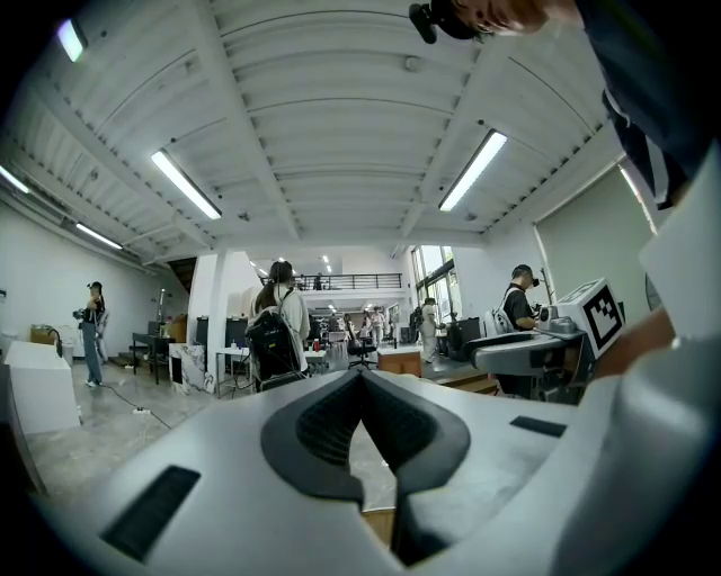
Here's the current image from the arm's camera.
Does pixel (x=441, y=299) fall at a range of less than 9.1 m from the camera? yes
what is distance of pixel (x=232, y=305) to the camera Approximately 3.93 m.
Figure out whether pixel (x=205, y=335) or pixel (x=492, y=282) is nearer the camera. Pixel (x=205, y=335) sits closer.
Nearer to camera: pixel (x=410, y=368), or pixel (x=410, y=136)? Pixel (x=410, y=136) is closer.
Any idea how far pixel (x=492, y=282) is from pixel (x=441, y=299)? About 2.60 m apart.
